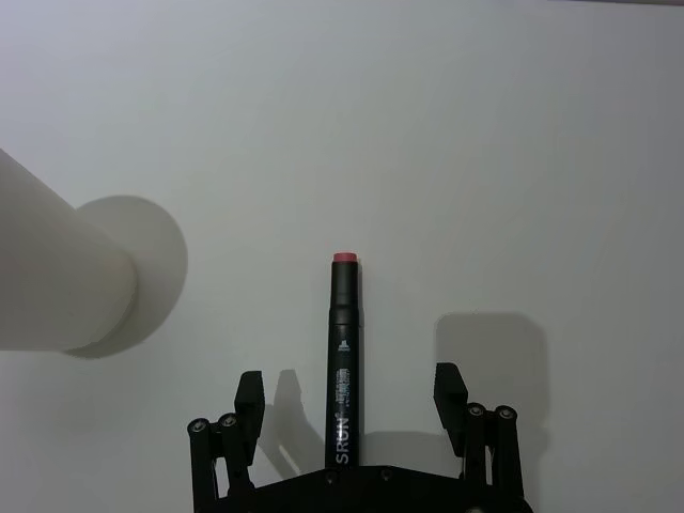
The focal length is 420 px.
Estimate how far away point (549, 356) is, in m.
0.203
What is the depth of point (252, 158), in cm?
25.1
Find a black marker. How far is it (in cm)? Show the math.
Position in the image: (343, 353)
Opposite edges: (328, 360), (359, 360)
Size in pixels = 359 − 328 = 31 px
Real size ≈ 1.4 cm
Distance from the camera = focal length × real size / size in pixels = 420 × 1.4 / 31 = 19.0 cm
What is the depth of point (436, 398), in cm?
15.7
